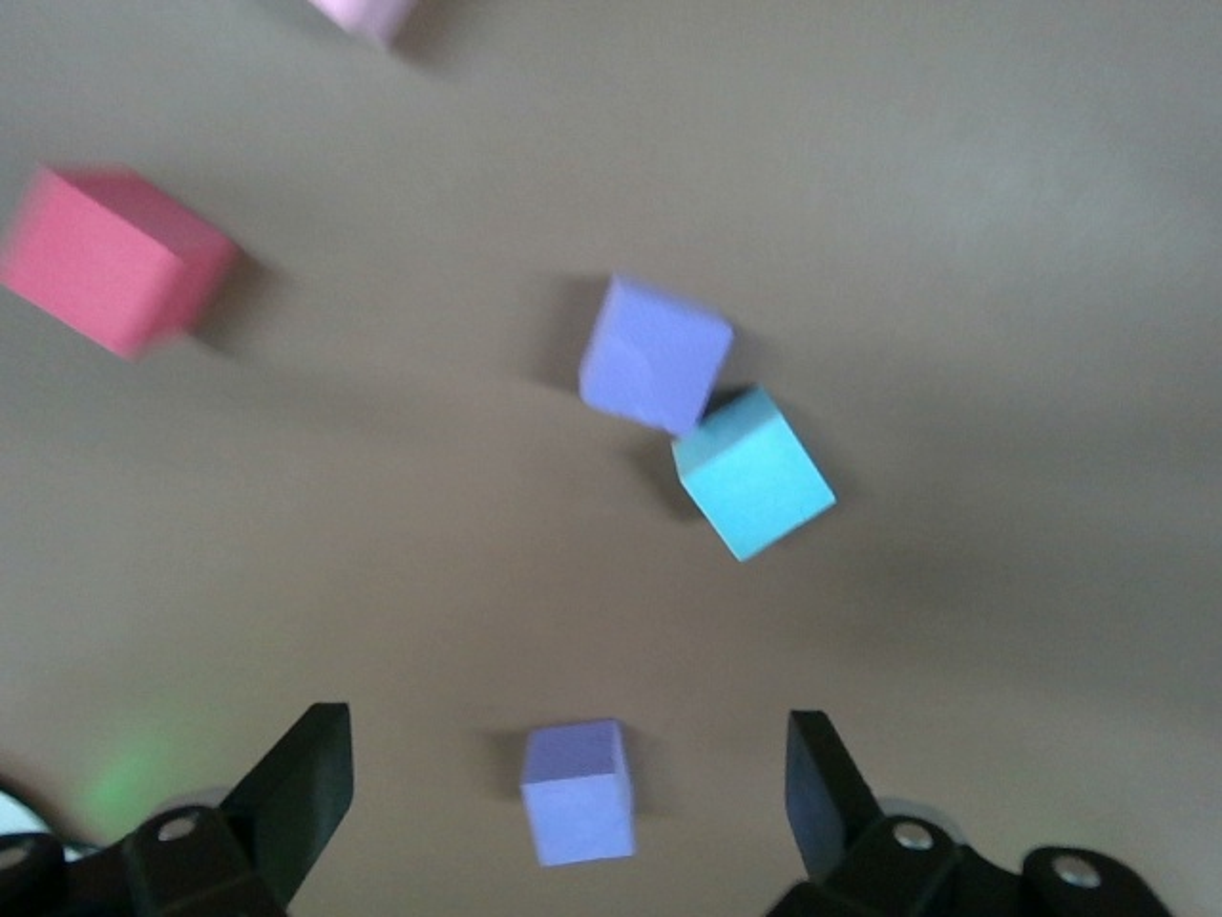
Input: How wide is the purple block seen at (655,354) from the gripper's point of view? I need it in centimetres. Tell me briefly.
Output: The purple block seen at (655,354) measures 6.4 cm across.
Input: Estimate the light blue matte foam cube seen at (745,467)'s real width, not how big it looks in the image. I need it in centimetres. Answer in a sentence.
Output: To grasp the light blue matte foam cube seen at (745,467), the gripper must open about 6.1 cm.
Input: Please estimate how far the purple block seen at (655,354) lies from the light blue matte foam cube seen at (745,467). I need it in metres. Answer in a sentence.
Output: Measured point to point, the purple block seen at (655,354) and the light blue matte foam cube seen at (745,467) are 0.076 m apart.
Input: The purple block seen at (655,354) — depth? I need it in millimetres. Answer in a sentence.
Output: The purple block seen at (655,354) sits 358 mm from the camera.
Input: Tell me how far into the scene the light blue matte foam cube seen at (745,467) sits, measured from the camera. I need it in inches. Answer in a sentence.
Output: The depth of the light blue matte foam cube seen at (745,467) is 15.1 in.
